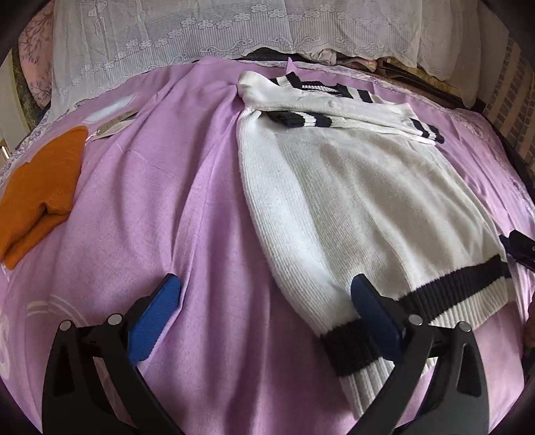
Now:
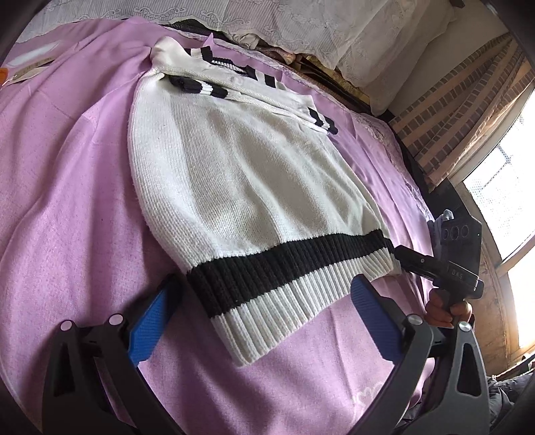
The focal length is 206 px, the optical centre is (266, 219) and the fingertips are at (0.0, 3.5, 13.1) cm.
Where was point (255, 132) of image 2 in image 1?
[373, 164]
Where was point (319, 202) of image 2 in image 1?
[445, 236]
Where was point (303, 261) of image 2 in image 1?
[430, 307]
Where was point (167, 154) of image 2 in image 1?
[289, 205]
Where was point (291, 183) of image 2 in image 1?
[418, 220]
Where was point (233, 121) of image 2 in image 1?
[347, 155]
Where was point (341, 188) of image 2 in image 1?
[461, 211]
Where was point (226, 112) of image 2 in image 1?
[338, 146]
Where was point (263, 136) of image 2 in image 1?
[381, 167]
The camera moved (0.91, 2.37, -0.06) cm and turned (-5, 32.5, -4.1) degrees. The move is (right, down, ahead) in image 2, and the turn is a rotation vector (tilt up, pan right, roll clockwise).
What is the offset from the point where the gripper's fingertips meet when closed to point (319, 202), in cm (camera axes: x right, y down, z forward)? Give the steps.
Match in image 1: (445, 236)
Lens distortion: too large to triangulate
Estimated depth ~ 18.6 cm
Right of the camera ~ 5.0 cm
Down from the camera ~ -1.5 cm
From the fingertips = (right, down, depth) - fingertips = (5.0, -1.5, 18.6) - (0.0, 3.5, 13.1) = (5.0, -5.0, 5.5) cm
Is that point where the fingertips would close? no
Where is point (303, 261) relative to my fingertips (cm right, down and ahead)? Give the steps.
Match in image 1: (430, 307)
Lens distortion: too large to triangulate
Estimated depth ~ 13.8 cm
Right of the camera = (x - centre x) * depth / focal length = (303 - 266) * 13.8 / 206 = 2.5 cm
Down from the camera = (y - centre y) * depth / focal length = (261 - 219) * 13.8 / 206 = 2.8 cm
From the fingertips = (right, down, depth) - fingertips = (2.5, 2.8, 13.8) - (0.0, 3.5, 13.1) = (2.5, -0.7, 0.7) cm
Is that point where the fingertips would close? maybe
